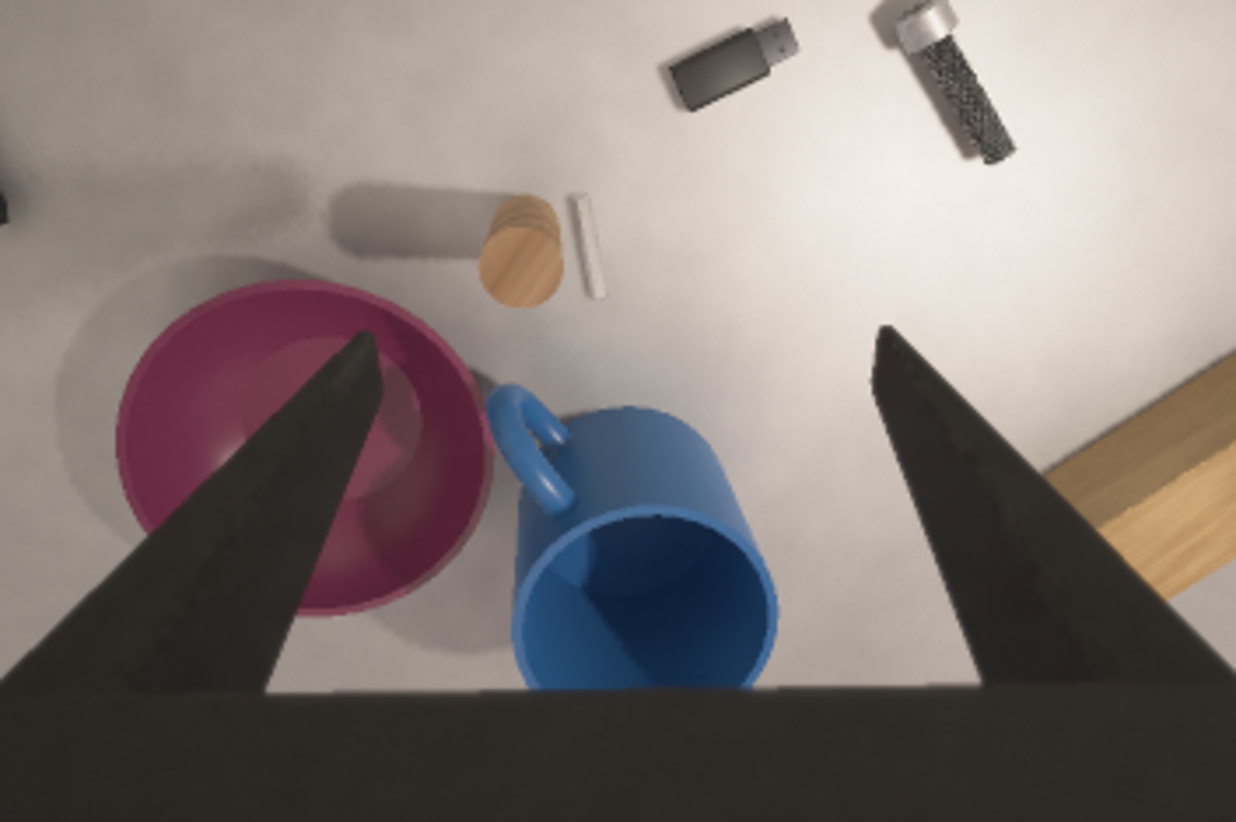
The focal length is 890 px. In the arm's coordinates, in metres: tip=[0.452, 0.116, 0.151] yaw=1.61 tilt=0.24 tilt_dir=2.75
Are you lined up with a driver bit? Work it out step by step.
Driver bit: at (589, 246)
Going straight down, the gripper lands at: (587, 220)
Error right in the image ≈ 0.001 m
Error up in the image ≈ -0.009 m
Image right, in the arm's axes = (cos(yaw), sin(yaw)) = (cos(1.61), sin(1.61)) = (-0.039, 0.999)
Image up, in the arm's axes = (-sin(yaw), cos(yaw)) = (-0.999, -0.039)
Move = error right × image right + error up × image up = 0.001 × (-0.039, 0.999) + (-0.009) × (-0.999, -0.039) = (0.009, 0.001) m
Target = tip + move = (0.452, 0.116) + (0.009, 0.001) = (0.461, 0.117) m
Distance to move = √(0.009² + 0.001²) = 0.009 m
Lined up (within 0.02 m)? 0.009 < 0.02, so yes
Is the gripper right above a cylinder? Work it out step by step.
Cylinder: at (523, 253)
Going straight down, the gripper lands at: (587, 220)
Error right in the image ≈ -0.020 m
Error up in the image ≈ 0.001 m
Image right, in the arm's axes = (cos(yaw), sin(yaw)) = (cos(1.61), sin(1.61)) = (-0.039, 0.999)
Image up, in the arm's axes = (-sin(yaw), cos(yaw)) = (-0.999, -0.039)
Move = error right × image right + error up × image up = -0.020 × (-0.039, 0.999) + 0.001 × (-0.999, -0.039) = (0.000, -0.020) m
Target = tip + move = (0.452, 0.116) + (0.000, -0.020) = (0.452, 0.096) m
Distance to move = √(0.000² + (-0.020)²) = 0.02000 m
Lined up (within 0.02 m)? 0.02000 ≥ 0.02, so no
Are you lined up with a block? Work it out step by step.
Block: at (1223, 463)
Going straight down, the gripper lands at: (587, 220)
Error right in the image ≈ 0.219 m
Error up in the image ≈ -0.087 m
Image right, in the arm's axes = (cos(yaw), sin(yaw)) = (cos(1.61), sin(1.61)) = (-0.039, 0.999)
Image up, in the arm's axes = (-sin(yaw), cos(yaw)) = (-0.999, -0.039)
Move = error right × image right + error up × image up = 0.219 × (-0.039, 0.999) + (-0.087) × (-0.999, -0.039) = (0.078, 0.222) m
Target = tip + move = (0.452, 0.116) + (0.078, 0.222) = (0.530, 0.338) m
Distance to move = √(0.078² + 0.222²) = 0.235 m
Lined up (within 0.02 m)? 0.235 ≥ 0.02, so no
